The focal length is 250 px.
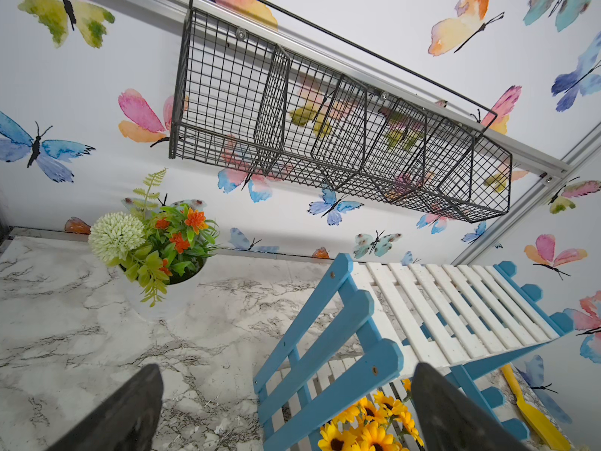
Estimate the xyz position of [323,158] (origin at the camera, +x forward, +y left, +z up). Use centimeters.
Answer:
(49.2, -4.3, 12.1)

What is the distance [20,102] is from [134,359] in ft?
1.24

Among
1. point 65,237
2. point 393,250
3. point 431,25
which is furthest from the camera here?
point 393,250

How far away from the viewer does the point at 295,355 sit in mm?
303

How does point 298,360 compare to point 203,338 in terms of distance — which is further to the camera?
point 203,338

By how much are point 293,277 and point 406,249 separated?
1.337 feet

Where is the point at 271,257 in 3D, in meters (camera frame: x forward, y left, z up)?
(0.628, 0.074, -0.076)

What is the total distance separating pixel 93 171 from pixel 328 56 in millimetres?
425

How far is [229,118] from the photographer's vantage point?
1.328 feet

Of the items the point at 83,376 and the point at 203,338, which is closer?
the point at 83,376

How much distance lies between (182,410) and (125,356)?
11.3 cm

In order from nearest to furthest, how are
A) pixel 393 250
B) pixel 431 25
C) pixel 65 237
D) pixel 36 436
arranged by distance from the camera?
pixel 36 436
pixel 431 25
pixel 65 237
pixel 393 250

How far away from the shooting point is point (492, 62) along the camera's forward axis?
485 mm

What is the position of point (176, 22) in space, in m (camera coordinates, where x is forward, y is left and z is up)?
(0.323, 0.163, 0.248)

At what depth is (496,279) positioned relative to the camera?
0.37m

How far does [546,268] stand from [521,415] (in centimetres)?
35.9

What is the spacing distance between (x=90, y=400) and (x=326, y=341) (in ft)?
1.04

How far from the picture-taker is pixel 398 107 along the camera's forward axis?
46.6cm

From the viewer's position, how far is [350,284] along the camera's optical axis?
226 millimetres

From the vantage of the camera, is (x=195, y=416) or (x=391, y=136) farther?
(x=391, y=136)

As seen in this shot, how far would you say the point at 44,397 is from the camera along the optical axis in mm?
285

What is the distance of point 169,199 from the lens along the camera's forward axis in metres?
0.48

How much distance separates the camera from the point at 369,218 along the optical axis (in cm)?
67.8
